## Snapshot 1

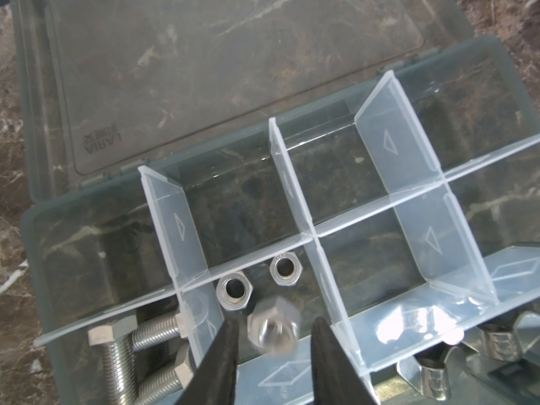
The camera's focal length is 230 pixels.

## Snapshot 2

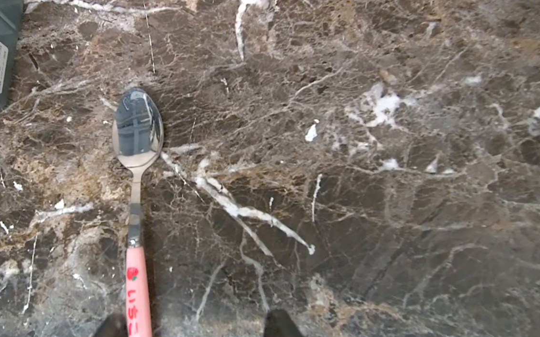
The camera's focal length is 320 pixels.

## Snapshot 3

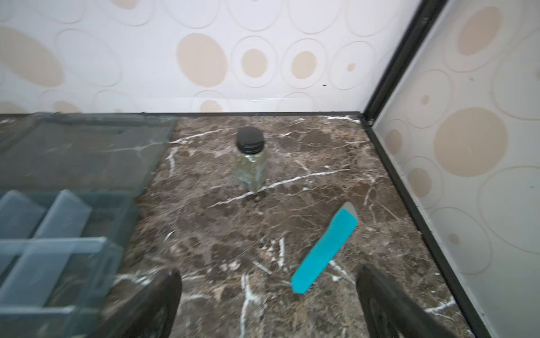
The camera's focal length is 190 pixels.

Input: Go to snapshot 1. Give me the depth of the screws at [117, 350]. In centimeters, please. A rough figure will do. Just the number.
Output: 14
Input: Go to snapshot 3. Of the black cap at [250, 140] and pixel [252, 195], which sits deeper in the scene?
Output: pixel [252, 195]
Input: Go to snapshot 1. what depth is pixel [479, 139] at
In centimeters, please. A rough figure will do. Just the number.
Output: 18
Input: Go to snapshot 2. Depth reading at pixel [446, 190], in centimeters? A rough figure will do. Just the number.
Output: 22
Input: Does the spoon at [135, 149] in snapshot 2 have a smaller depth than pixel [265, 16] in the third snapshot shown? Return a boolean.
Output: true
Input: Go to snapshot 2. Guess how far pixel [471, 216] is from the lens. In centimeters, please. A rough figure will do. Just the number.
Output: 21
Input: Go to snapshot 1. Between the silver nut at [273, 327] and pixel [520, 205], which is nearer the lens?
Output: silver nut at [273, 327]
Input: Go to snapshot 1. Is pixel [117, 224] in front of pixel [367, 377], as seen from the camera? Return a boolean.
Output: false
